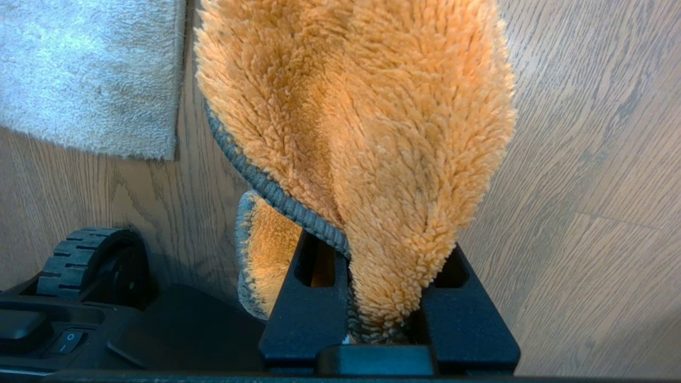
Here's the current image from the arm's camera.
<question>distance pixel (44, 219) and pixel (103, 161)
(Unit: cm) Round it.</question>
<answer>Roughly 15 centimeters.</answer>
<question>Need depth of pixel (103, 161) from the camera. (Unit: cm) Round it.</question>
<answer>Roughly 46 centimeters.</answer>
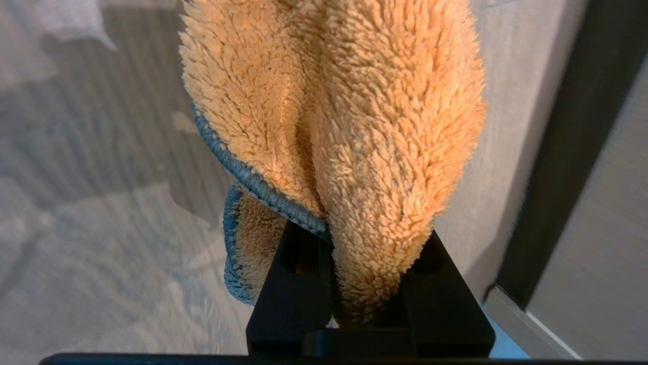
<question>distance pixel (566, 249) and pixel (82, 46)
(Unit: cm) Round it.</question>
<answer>Roughly 48 centimeters.</answer>
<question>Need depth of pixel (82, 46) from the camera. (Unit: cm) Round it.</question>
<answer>Roughly 16 centimeters.</answer>
